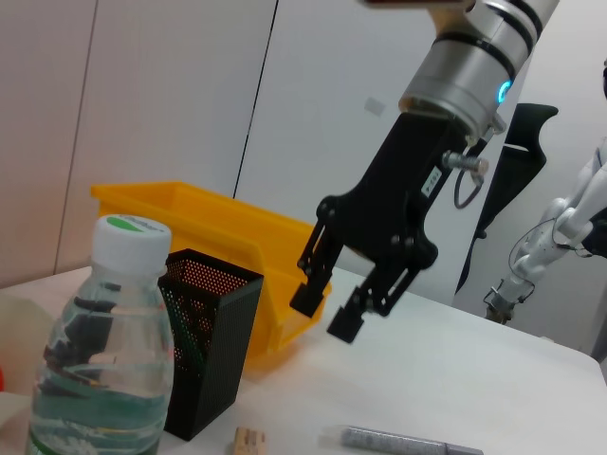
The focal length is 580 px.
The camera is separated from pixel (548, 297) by 236.7 cm.
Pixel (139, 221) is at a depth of 25.1 cm.
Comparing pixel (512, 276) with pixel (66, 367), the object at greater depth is pixel (512, 276).
